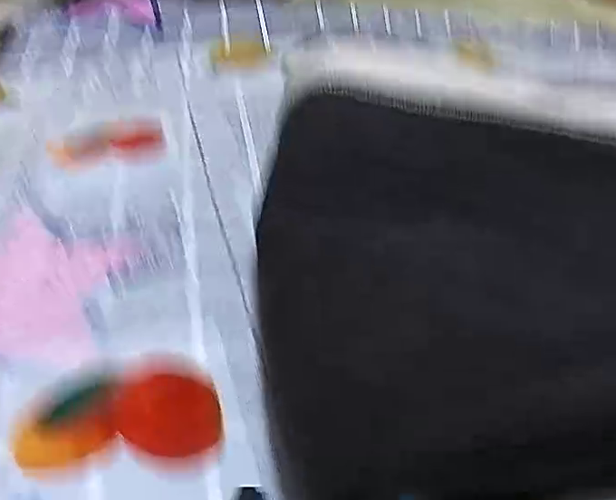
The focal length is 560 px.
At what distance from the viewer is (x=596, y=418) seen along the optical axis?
0.510 feet

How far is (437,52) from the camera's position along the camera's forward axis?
54.0 cm

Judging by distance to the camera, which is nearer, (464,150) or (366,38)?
(464,150)

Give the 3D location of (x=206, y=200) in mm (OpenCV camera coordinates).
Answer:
(-58, -29, 317)

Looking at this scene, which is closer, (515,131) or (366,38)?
(515,131)

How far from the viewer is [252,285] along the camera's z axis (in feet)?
0.85

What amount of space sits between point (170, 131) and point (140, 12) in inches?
11.73

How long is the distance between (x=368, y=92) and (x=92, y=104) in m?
0.23

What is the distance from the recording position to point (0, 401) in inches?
7.73

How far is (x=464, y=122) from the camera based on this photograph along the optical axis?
0.32m

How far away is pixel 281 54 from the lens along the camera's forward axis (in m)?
0.49

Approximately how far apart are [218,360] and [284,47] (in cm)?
37.6

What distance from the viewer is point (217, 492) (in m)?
0.17

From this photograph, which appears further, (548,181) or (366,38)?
(366,38)

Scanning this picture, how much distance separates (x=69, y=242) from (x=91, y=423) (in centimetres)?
12.6

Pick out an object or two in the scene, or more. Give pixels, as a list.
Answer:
- black pants (524,312)
- white-striped waistband (506,96)

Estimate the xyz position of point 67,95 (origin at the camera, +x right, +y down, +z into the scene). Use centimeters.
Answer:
(-20.3, -14.0, 43.7)

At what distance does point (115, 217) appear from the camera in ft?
0.99
